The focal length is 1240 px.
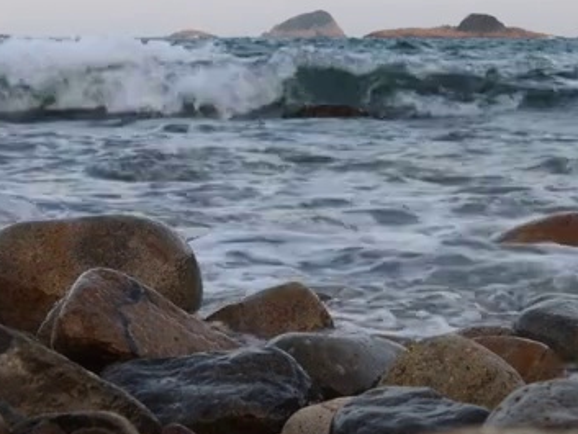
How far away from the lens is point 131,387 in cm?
323

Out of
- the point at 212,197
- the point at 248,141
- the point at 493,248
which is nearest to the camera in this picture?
the point at 493,248

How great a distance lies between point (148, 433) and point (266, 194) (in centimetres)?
525

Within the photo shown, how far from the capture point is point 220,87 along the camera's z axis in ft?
54.7

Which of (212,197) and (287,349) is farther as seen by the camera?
(212,197)

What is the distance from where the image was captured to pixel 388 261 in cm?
585

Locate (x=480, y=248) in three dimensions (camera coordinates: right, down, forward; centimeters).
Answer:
(94, 15, 609)

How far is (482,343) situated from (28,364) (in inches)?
61.6

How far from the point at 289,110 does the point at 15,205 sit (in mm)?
9233

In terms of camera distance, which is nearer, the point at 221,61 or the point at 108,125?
the point at 108,125

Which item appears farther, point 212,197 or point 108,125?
point 108,125

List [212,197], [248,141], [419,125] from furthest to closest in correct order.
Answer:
[419,125] > [248,141] > [212,197]

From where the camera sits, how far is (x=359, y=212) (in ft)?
23.8

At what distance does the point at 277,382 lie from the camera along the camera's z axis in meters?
3.25

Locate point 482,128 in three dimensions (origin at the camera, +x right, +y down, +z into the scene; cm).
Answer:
(211, -96, 1354)

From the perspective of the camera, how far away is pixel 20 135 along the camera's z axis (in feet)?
41.8

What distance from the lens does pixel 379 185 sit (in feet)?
27.8

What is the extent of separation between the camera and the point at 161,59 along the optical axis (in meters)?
18.1

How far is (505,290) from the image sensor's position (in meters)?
5.25

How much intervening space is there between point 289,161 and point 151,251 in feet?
17.9

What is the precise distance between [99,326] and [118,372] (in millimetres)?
248

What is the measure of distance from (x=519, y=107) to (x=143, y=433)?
47.4ft

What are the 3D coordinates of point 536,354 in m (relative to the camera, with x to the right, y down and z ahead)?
(0.80, 0.44, 4.02)
